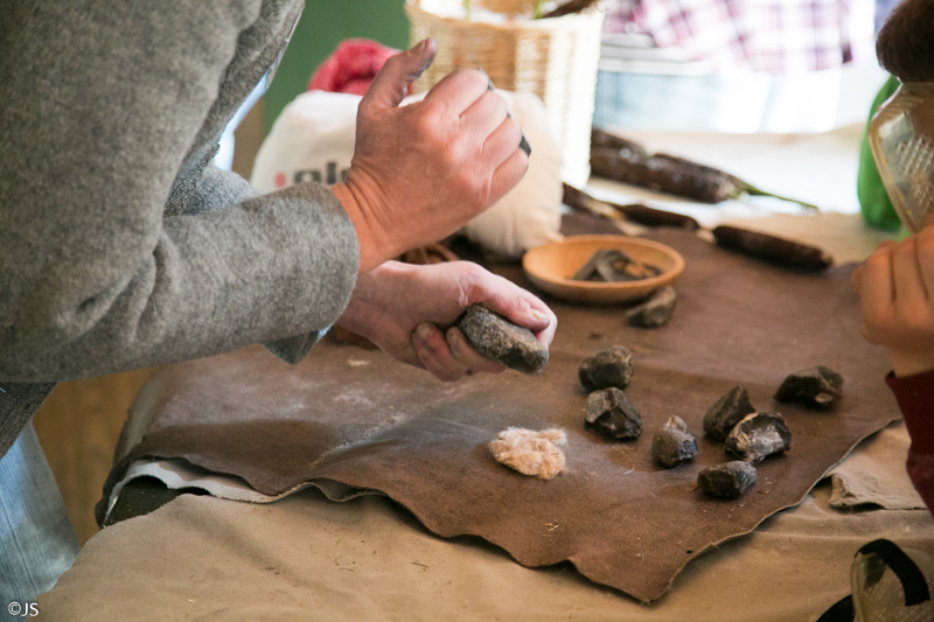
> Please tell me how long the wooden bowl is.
about 0.16 m
